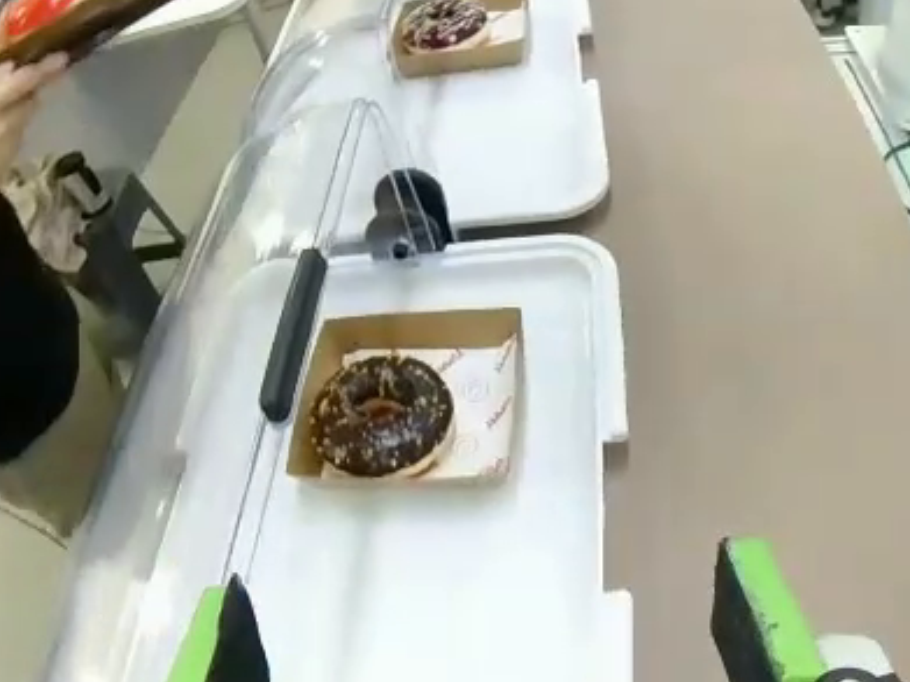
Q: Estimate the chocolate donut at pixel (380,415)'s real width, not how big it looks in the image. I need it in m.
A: 0.093 m
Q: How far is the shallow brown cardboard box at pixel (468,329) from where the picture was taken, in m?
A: 0.580 m
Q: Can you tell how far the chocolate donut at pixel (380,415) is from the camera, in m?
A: 0.538 m
